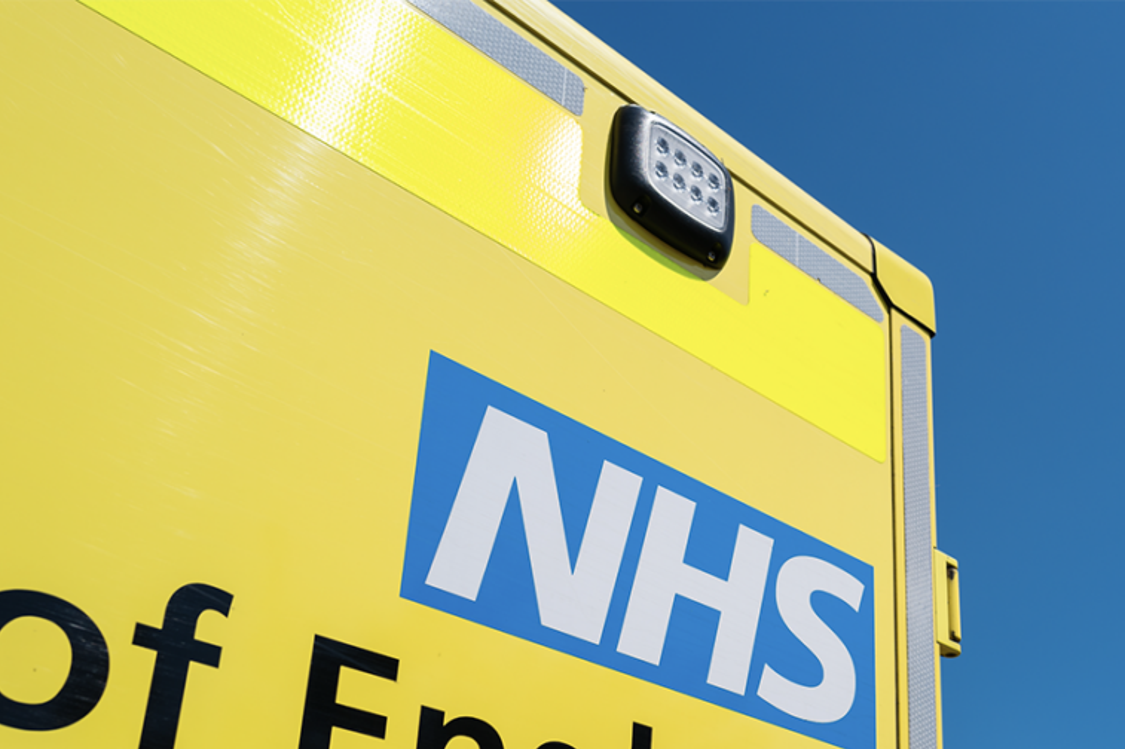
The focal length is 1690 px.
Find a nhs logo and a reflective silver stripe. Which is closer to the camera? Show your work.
Nhs logo: at (633, 563), depth: about 182.9 cm
Reflective silver stripe: at (922, 633), depth: about 217.2 cm
Depths: 182.9 < 217.2
Closer: nhs logo
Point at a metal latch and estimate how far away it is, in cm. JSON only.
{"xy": [947, 604], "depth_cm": 226.9}
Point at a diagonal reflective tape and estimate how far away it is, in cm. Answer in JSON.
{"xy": [813, 262], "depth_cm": 223.0}
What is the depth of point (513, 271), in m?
1.830
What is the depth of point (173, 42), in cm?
161.3
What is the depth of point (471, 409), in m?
1.741
